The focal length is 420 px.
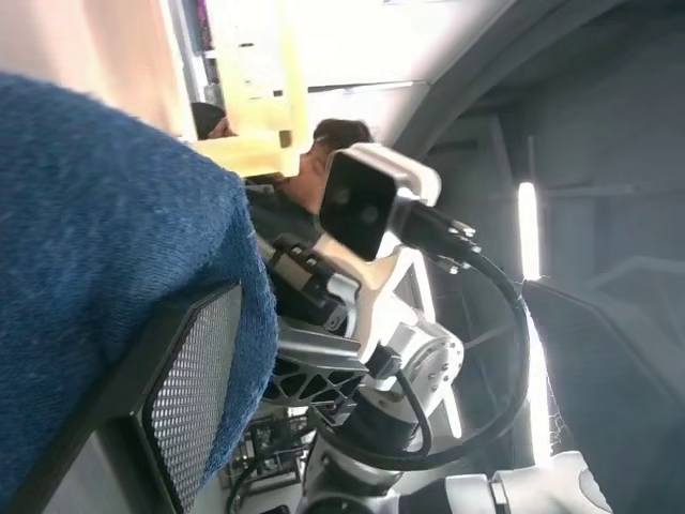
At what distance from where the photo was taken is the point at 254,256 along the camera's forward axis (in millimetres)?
103

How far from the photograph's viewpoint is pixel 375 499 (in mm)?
284

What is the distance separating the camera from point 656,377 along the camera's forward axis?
0.062 m

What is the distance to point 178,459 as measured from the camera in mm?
66

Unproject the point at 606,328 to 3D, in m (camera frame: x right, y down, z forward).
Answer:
(0.045, 0.011, 0.071)

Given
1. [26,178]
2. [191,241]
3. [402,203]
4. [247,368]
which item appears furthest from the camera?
[402,203]

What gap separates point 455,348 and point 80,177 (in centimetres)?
25.4

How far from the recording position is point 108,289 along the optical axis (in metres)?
0.069

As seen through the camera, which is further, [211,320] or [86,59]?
[86,59]

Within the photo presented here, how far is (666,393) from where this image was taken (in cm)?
6.2

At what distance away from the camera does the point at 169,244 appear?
7.6cm

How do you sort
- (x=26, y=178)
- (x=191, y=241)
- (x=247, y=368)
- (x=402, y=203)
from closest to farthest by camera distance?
(x=26, y=178)
(x=191, y=241)
(x=247, y=368)
(x=402, y=203)

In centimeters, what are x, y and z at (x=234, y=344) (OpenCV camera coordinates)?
(-2.6, 2.0, 10.0)

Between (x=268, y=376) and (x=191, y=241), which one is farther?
(x=268, y=376)

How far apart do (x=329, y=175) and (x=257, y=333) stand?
9.4 cm

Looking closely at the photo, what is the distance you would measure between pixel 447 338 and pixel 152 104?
0.262 meters

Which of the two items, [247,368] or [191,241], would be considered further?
[247,368]

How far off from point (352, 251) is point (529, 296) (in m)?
0.088

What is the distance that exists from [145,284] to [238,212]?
0.031m

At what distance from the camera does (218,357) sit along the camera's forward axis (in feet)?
0.286

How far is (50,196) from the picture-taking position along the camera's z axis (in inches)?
2.47

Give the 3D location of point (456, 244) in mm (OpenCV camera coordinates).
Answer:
(42, -6, 156)
